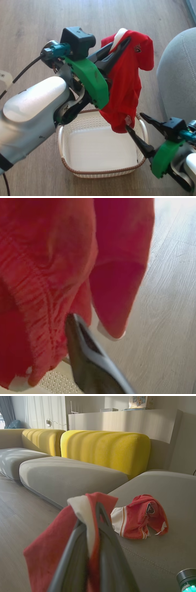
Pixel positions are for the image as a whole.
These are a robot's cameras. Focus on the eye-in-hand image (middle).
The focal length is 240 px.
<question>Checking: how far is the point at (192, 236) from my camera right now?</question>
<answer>1.32 meters</answer>
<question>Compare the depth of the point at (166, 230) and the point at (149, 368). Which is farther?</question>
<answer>the point at (166, 230)</answer>
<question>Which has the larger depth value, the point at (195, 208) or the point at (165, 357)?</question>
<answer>the point at (195, 208)</answer>
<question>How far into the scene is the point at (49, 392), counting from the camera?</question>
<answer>0.50 meters</answer>
